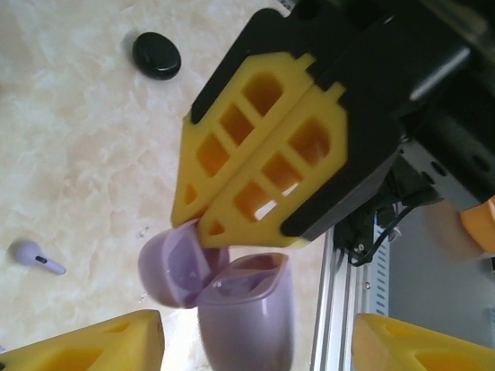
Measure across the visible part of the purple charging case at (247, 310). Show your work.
Real span ≈ 4.6 cm
Opposite edges: (178, 228), (292, 363)
Span in pixels = √((292 - 178)² + (363 - 228)²) = 177 px
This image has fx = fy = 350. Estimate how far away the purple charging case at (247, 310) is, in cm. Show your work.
Depth = focal length · real span / span in pixels = 350 · 4.6 / 177 = 9.1 cm
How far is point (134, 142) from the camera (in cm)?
32.0
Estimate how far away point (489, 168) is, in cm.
9.9
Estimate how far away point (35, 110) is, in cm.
27.5
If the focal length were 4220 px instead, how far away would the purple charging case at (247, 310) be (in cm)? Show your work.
Depth = focal length · real span / span in pixels = 4220 · 4.6 / 177 = 109.7 cm
